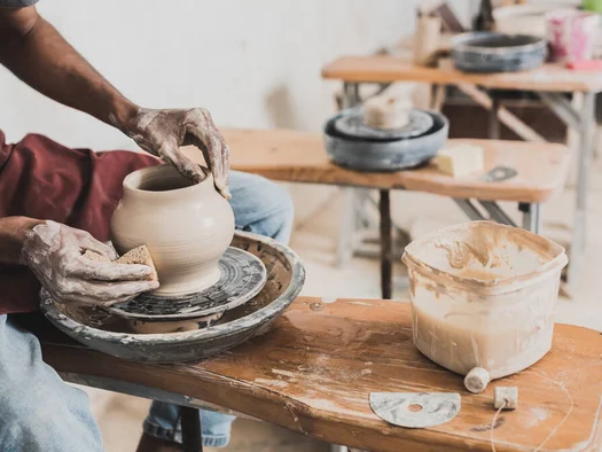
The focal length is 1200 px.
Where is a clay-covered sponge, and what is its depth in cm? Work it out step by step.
Location: (129, 258)
Edges: (84, 252), (154, 264)
Apparent size = √((154 - 84)² + (264 - 252)²) = 71 px
Physical size ≈ 9.5 cm
Distance from the camera = focal length × physical size / apparent size = 1200 × 9.5 / 71 = 160.6 cm
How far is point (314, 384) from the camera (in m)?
1.549
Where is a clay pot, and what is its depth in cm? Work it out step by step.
Location: (174, 227)
Edges: (133, 172), (216, 281)
Apparent size = √((216 - 133)² + (281 - 172)²) = 137 px
Physical size ≈ 18.9 cm
Distance from the camera = focal length × physical size / apparent size = 1200 × 18.9 / 137 = 165.5 cm
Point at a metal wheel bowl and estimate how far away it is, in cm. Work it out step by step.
Location: (195, 328)
Edges: (76, 340), (303, 282)
Apparent size = √((303 - 76)² + (340 - 282)²) = 234 px
Physical size ≈ 31.0 cm
Distance from the camera = focal length × physical size / apparent size = 1200 × 31.0 / 234 = 159.0 cm
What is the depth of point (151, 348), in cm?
154.8
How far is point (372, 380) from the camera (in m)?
1.549
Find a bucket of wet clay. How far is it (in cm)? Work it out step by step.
Location: (484, 296)
Edges: (411, 289), (554, 303)
Apparent size = √((554 - 411)² + (303 - 289)²) = 144 px
Physical size ≈ 18.3 cm
Distance from the camera = focal length × physical size / apparent size = 1200 × 18.3 / 144 = 152.5 cm
